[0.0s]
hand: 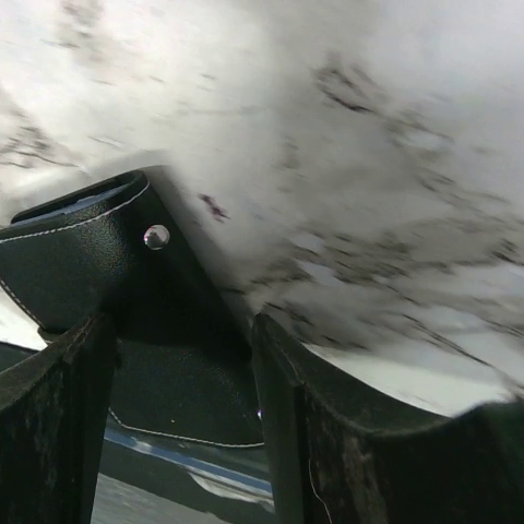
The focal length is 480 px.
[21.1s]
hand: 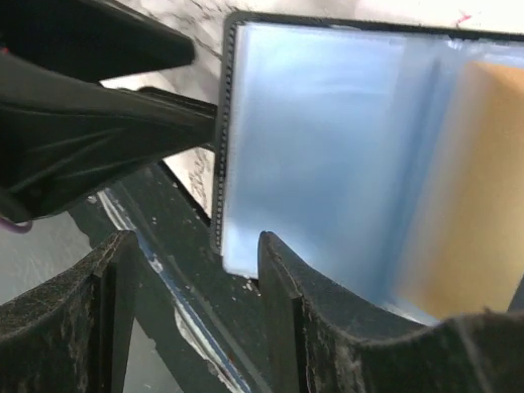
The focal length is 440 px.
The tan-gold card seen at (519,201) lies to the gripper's right.
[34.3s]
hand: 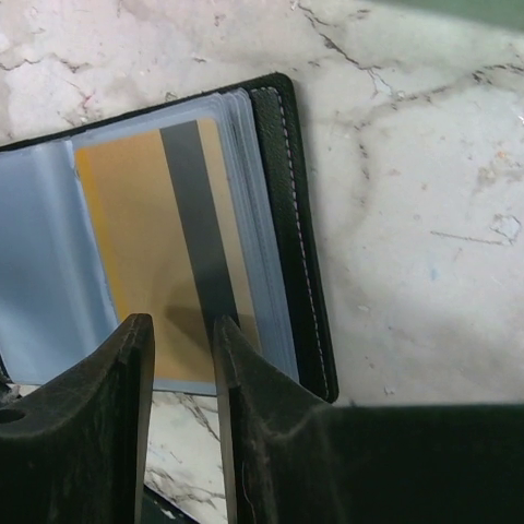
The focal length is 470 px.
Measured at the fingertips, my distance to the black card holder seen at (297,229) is 4.6 cm.
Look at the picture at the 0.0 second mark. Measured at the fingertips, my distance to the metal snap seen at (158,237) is 3.4 cm.
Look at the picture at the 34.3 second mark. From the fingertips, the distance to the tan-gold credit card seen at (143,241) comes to 3.0 cm.
